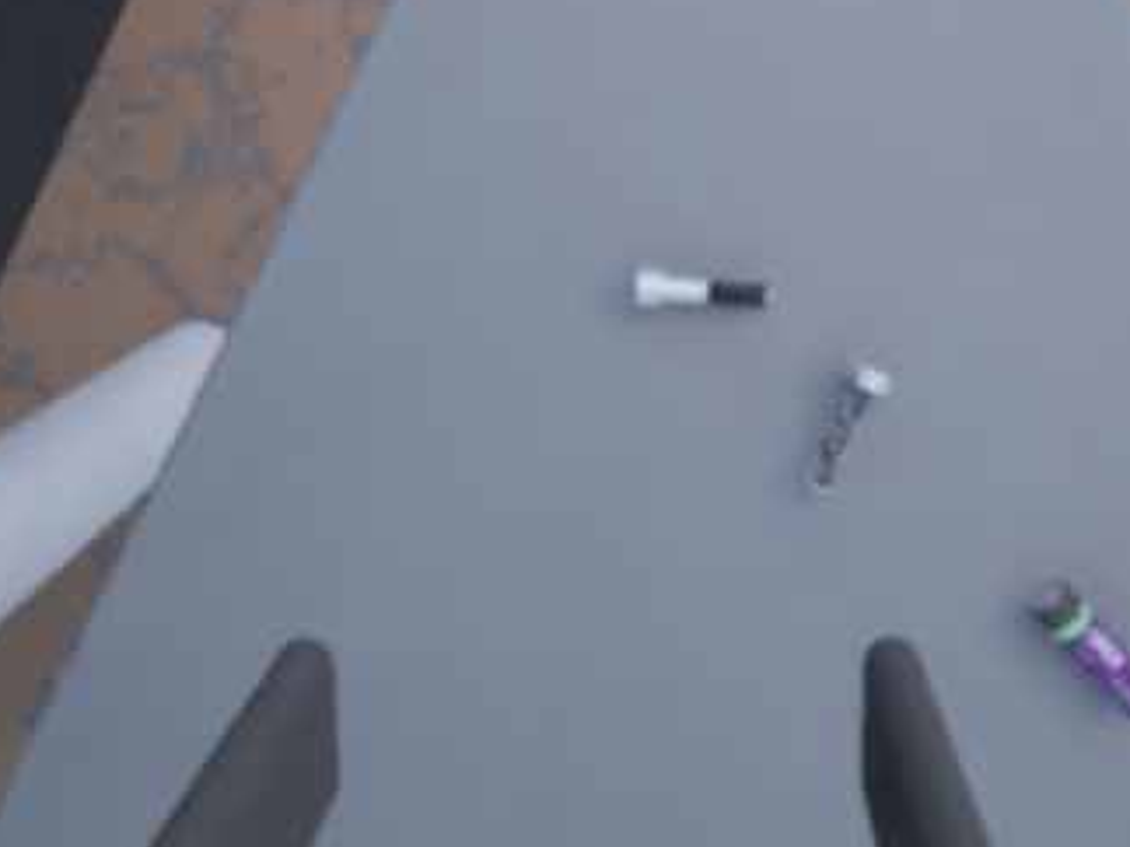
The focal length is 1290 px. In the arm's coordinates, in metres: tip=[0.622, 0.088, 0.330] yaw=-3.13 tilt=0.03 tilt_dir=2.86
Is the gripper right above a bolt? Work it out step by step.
Bolt: pixel (694, 292)
Spot straight below the gripper: (633, 296)
Gap right in the picture: about 0.018 m
Gap up in the picture: about 0.004 m
Picture right, in the arm's axes = (cos(yaw), sin(yaw)) = (cos(-3.13), sin(-3.13)) = (-1.000, -0.012)
Picture up, in the arm's axes = (-sin(yaw), cos(yaw)) = (0.012, -1.000)
Move = gap right * picture right + gap up * picture up = 0.018 * (-1.000, -0.012) + 0.004 * (0.012, -1.000) = (-0.018, -0.004) m
New position = tip + move = (0.622, 0.088) + (-0.018, -0.004) = (0.604, 0.084) m
Length of the move = sqrt((-0.018)^2 + (-0.004)^2) = 0.018 m
Lined up (within 0.02 m)? 0.018 < 0.02, so yes
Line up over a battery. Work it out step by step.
Battery: pixel (1096, 649)
Spot straight below the gripper: (633, 296)
Gap right in the picture: about 0.145 m
Gap up in the picture: about -0.111 m
Picture right, in the arm's axes = (cos(yaw), sin(yaw)) = (cos(-3.13), sin(-3.13)) = (-1.000, -0.012)
Picture up, in the arm's axes = (-sin(yaw), cos(yaw)) = (0.012, -1.000)
Move = gap right * picture right + gap up * picture up = 0.145 * (-1.000, -0.012) + (-0.111) * (0.012, -1.000) = (-0.146, 0.109) m
New position = tip + move = (0.622, 0.088) + (-0.146, 0.109) = (0.476, 0.197) m
Length of the move = sqrt((-0.146)^2 + 0.109^2) = 0.182 m
Already lined up (within 0.02 m)? 0.182 >= 0.02, so no
